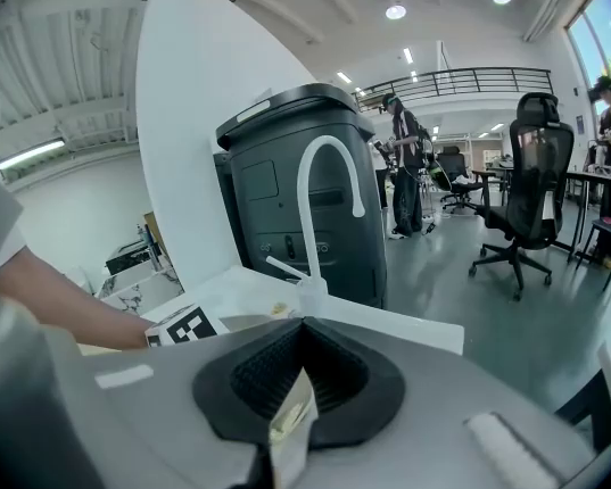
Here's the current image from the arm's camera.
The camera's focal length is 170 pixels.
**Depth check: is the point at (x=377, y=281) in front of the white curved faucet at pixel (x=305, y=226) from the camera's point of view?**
no

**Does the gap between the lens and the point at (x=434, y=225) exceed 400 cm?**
no

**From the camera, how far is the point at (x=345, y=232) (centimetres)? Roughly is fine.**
approximately 52 cm

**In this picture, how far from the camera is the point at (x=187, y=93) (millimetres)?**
approximately 410 mm

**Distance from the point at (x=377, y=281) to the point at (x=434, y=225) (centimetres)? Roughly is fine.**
approximately 214 cm

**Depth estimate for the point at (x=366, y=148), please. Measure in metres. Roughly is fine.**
approximately 0.49 m

